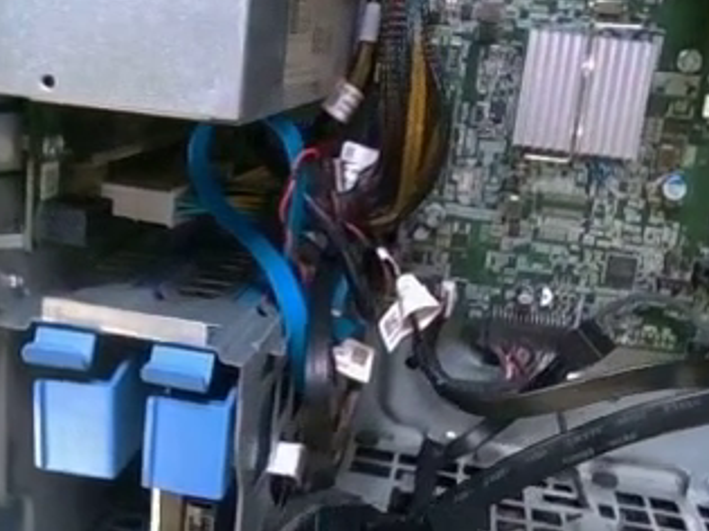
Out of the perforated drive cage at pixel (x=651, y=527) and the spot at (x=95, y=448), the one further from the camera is the perforated drive cage at pixel (x=651, y=527).
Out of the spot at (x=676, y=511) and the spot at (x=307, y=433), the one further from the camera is the spot at (x=676, y=511).
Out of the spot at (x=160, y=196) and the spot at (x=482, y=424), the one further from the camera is the spot at (x=482, y=424).
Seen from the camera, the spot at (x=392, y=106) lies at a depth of 25.7 cm.
